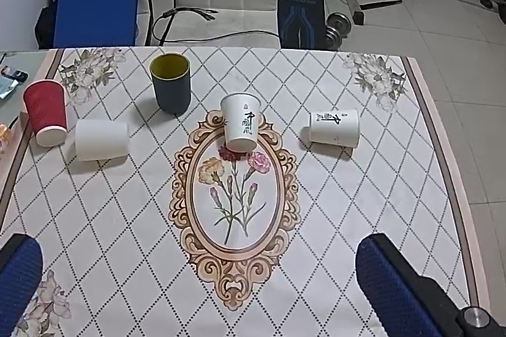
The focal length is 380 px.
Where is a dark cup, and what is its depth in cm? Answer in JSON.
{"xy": [171, 82], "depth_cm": 64.9}
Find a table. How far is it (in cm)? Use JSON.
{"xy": [349, 298], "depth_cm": 49.0}
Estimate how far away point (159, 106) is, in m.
0.720
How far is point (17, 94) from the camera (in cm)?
77.5
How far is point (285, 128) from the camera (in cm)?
68.9
